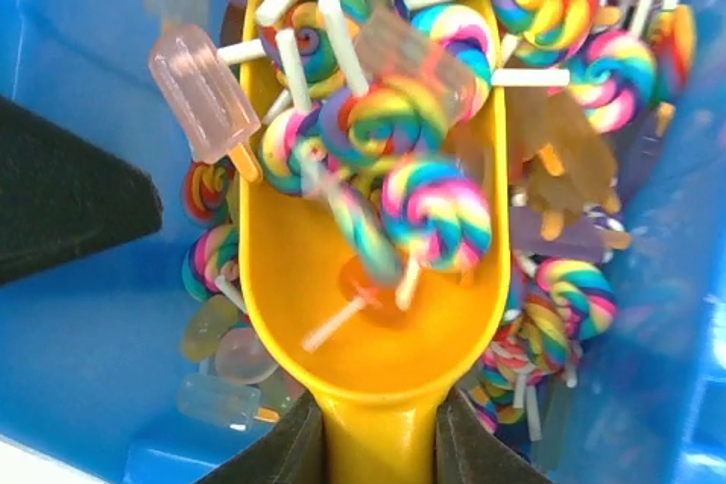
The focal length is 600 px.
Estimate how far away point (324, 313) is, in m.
0.14
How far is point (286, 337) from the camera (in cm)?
12.6
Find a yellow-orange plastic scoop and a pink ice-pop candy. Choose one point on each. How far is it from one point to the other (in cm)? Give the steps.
Yellow-orange plastic scoop: pixel (378, 380), depth ≈ 12.2 cm
Pink ice-pop candy: pixel (213, 110), depth ≈ 12.3 cm
Difference in the image plane ≈ 6.6 cm
Depth difference = 12.3 − 12.2 = 0.1 cm
Total distance = √(difference in the image plane² + depth difference²) = √(6.6² + 0.1²) = 6.6 cm
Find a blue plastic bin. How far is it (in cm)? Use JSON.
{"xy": [64, 364], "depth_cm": 13.9}
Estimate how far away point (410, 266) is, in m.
0.14
